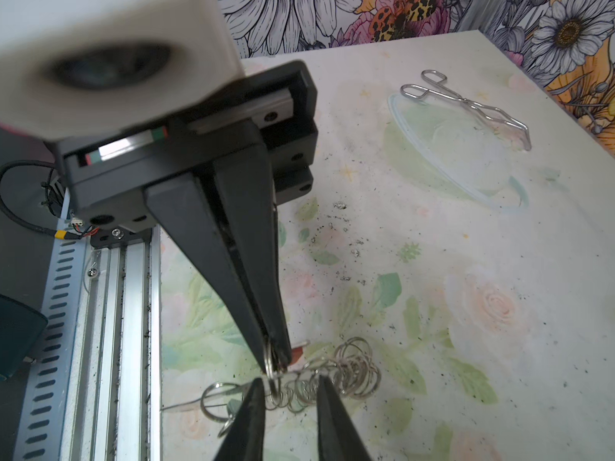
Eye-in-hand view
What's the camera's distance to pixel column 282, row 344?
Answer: Estimated at 99 millimetres.
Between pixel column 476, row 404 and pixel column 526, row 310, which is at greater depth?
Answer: I'd go with pixel column 526, row 310.
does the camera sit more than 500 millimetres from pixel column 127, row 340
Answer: nope
